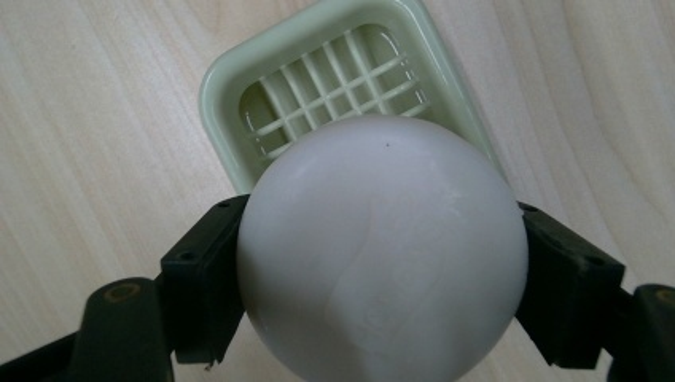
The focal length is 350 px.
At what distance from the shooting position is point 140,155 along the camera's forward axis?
0.154 meters

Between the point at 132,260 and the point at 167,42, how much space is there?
100 mm

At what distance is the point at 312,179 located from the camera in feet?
0.229

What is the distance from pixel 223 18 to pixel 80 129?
82 millimetres

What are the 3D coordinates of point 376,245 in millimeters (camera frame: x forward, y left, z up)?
(69, -8, -11)

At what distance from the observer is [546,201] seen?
0.494 feet

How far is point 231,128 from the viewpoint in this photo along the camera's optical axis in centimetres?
12.2

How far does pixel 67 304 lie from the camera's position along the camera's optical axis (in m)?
0.165

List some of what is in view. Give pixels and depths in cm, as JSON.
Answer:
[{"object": "pale green plastic tray", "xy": [231, 88], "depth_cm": 12.3}, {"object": "white ball", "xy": [382, 269], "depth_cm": 6.9}, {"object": "light wood-grain table", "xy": [88, 144], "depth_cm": 15.5}]

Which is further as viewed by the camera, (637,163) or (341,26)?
(637,163)

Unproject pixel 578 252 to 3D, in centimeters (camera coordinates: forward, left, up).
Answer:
(6.8, -4.8, -1.2)

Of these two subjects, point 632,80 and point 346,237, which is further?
point 632,80

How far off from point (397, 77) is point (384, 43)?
0.53 inches

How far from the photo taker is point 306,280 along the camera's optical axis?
7.1cm

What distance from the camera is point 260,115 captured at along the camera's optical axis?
0.438 ft

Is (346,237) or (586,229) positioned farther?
(586,229)

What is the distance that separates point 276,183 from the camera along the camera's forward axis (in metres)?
0.073
